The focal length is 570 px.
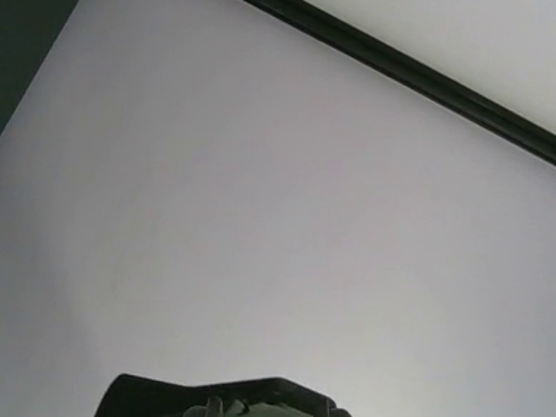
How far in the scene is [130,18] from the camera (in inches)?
31.24

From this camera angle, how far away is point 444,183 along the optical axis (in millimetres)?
817

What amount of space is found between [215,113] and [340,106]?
0.18 metres

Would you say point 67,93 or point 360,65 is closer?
point 67,93

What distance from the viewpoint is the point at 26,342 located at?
72.0 cm

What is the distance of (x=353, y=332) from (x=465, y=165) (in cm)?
29.0

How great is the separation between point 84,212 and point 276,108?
0.981ft

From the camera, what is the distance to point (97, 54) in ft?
2.56

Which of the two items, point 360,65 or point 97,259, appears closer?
point 97,259

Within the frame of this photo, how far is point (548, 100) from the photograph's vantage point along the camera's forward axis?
0.75m

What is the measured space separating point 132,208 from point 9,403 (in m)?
0.30

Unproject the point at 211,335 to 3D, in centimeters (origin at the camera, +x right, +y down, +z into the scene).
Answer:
(-8.9, 17.0, 75.2)

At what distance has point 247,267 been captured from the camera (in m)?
0.77

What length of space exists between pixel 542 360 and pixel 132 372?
1.876ft

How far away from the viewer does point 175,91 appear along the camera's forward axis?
0.79 m

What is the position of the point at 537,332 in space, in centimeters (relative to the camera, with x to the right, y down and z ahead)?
(37.0, 17.7, 80.5)

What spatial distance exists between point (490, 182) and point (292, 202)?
28.9cm

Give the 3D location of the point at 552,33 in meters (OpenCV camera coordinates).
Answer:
(0.300, -0.191, 0.632)

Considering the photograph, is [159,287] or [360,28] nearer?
[159,287]

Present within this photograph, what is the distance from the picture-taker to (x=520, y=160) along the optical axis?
0.83 meters

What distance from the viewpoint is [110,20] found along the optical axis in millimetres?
789
